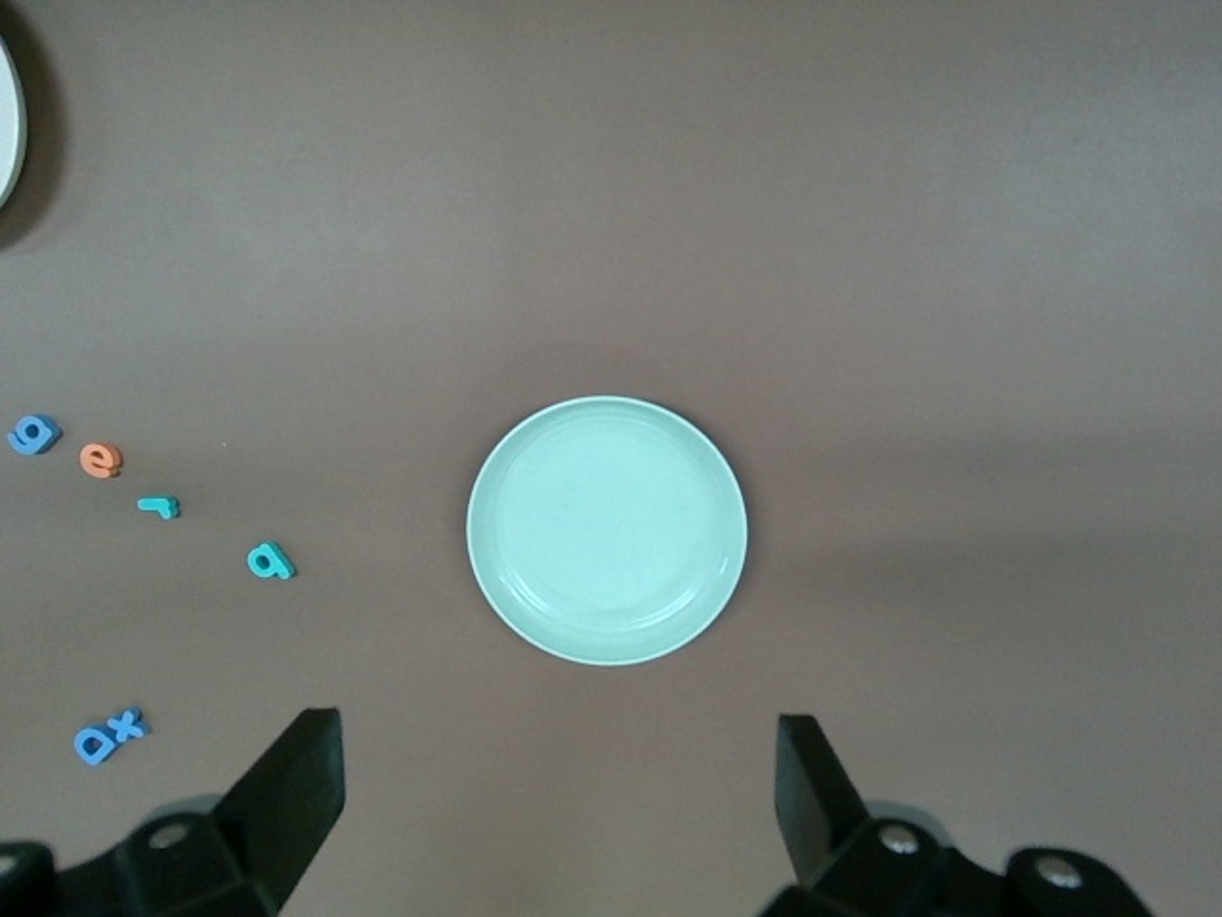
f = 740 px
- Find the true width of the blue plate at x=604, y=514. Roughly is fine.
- Looks like 0.20 metres.
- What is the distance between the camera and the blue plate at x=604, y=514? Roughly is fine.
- The depth is 0.54 metres.
